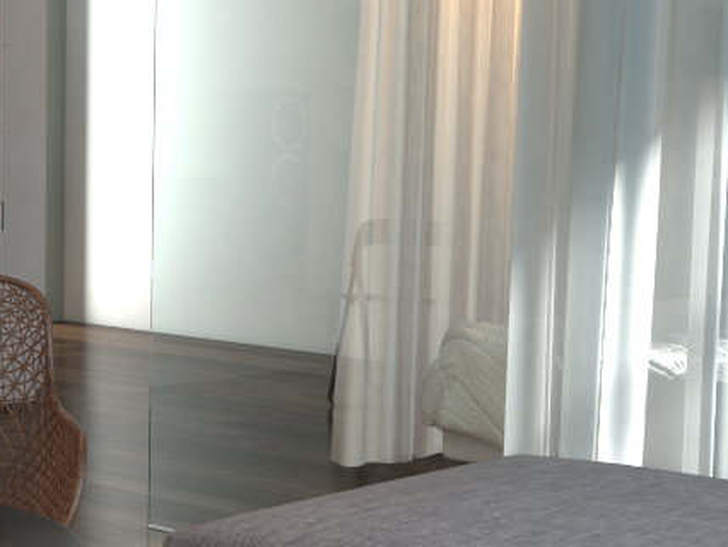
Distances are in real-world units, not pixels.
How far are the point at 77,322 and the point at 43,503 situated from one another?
6.32 meters

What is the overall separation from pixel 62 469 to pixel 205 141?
3.59 feet

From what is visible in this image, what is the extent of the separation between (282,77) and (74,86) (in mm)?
5850

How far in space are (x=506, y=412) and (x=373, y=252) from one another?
0.52 meters

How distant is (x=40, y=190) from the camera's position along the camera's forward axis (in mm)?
6529

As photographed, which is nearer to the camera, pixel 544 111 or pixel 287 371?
pixel 544 111

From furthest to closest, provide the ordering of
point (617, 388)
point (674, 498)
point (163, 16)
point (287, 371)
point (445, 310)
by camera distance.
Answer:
point (163, 16) > point (287, 371) > point (445, 310) > point (617, 388) > point (674, 498)

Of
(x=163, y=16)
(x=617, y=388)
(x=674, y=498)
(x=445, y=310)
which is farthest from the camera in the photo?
(x=163, y=16)

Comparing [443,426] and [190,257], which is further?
[190,257]

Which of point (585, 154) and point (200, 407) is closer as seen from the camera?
point (585, 154)

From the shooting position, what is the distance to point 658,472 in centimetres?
271

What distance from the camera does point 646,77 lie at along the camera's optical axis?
3078 millimetres

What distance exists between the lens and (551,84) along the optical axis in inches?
127

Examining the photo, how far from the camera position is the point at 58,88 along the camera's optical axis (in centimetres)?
937

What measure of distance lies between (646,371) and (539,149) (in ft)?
1.77

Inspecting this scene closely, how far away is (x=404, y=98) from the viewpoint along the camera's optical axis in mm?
3496

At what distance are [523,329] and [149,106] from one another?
19.5ft

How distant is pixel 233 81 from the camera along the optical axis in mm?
3845

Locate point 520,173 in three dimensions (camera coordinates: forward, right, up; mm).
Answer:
(3289, 341, 218)

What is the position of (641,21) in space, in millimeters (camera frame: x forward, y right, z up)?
(3083, 569, 518)

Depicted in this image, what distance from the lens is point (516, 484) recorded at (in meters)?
2.56

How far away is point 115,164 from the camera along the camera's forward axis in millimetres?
9140

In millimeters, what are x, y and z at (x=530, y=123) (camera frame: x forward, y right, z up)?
(3269, 361, 324)
